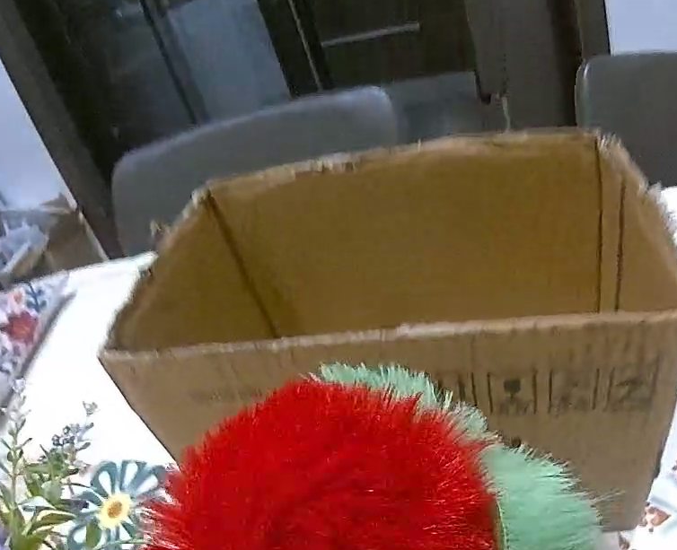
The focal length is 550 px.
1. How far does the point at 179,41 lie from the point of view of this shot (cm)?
142.0 centimetres
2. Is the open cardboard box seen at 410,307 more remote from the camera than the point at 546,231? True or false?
true
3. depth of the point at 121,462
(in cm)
37.7 centimetres
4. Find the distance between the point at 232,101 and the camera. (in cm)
152.2 centimetres
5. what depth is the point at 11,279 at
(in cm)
157.9 centimetres
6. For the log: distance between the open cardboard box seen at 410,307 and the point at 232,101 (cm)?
132.8 centimetres
